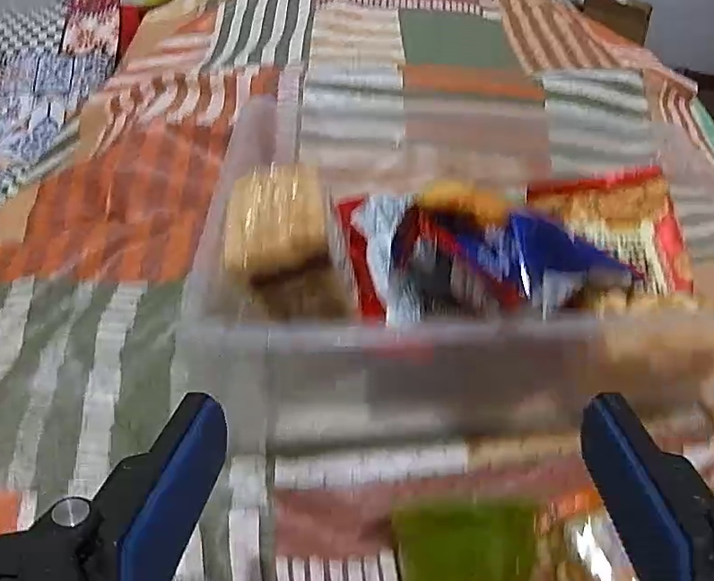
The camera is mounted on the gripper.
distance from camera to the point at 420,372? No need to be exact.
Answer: 0.18 m
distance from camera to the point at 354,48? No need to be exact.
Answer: 0.46 m
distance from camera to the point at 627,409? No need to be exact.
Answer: 0.09 m
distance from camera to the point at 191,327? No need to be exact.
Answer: 0.17 m
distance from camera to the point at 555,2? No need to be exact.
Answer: 0.58 m
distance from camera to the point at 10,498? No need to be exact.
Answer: 0.18 m
